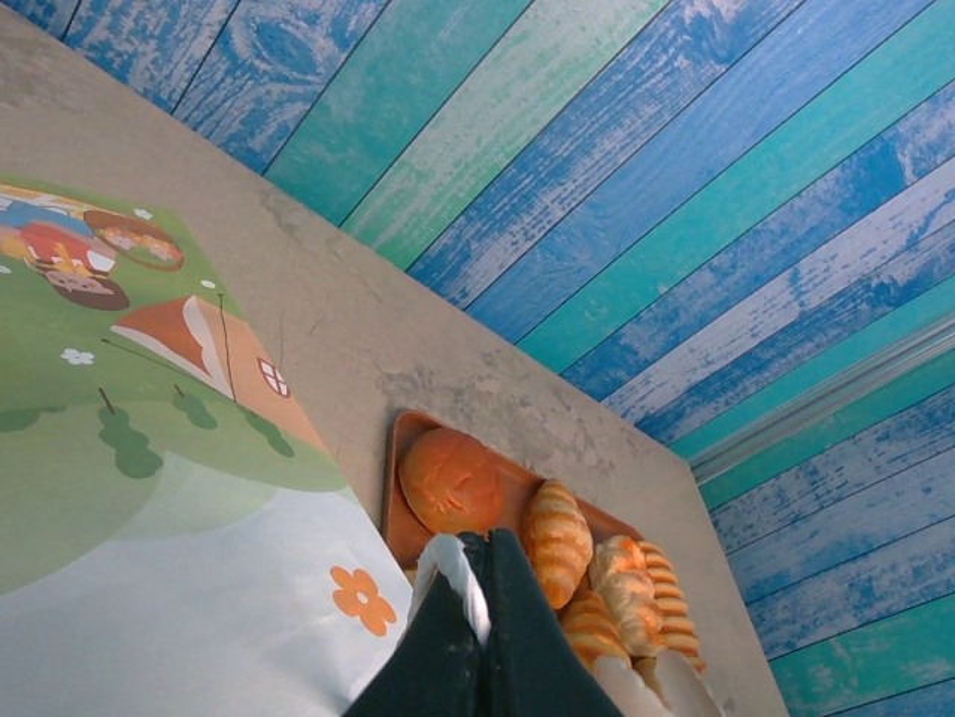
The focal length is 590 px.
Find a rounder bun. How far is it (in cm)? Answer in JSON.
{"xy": [449, 478], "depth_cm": 44.4}
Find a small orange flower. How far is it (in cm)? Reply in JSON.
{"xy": [360, 601], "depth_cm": 17.2}
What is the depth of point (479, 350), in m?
0.693
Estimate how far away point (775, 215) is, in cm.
70.0
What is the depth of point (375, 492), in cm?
44.3
